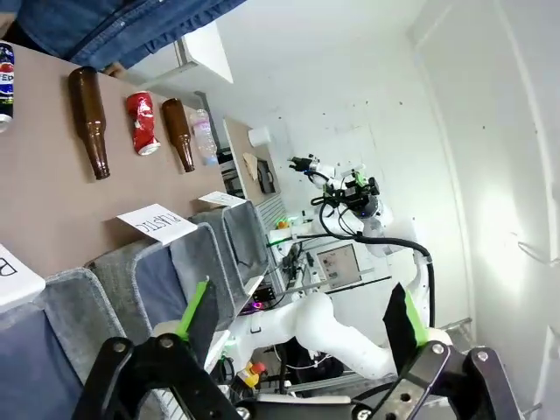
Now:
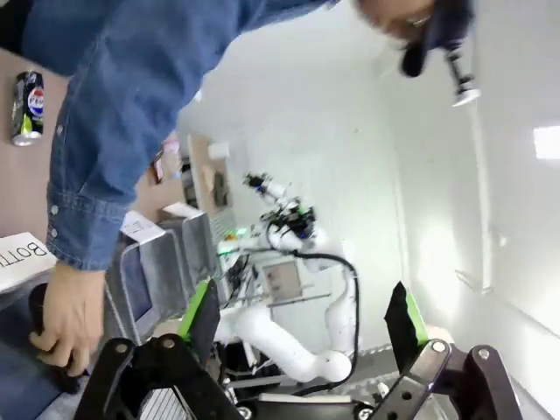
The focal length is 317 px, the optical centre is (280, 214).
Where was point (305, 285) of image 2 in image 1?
[366, 270]
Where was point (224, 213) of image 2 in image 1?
[272, 200]
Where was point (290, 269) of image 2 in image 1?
[347, 253]
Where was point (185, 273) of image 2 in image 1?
[230, 269]
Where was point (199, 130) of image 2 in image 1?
[237, 120]
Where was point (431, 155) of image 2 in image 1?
[483, 119]
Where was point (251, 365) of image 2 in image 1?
[313, 358]
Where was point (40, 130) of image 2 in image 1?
[10, 113]
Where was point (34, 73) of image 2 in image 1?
[2, 45]
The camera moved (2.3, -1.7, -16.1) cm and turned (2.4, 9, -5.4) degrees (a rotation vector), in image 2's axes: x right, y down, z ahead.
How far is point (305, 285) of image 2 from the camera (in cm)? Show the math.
In image 1: (366, 270)
Lens distortion: small
Without the rotation = (366, 270) rotated by (-2.4, -9, 5.4) degrees = (309, 287)
Parallax in x = 309 − 305 = 4 px, too small to triangulate
Depth ≈ 367.3 cm
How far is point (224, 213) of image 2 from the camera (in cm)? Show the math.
In image 1: (272, 200)
Lens distortion: small
Without the rotation = (272, 200) rotated by (-2.4, -9, 5.4) degrees = (222, 210)
Parallax in y = 210 − 213 = -3 px, too small to triangulate
Depth ≈ 262.8 cm
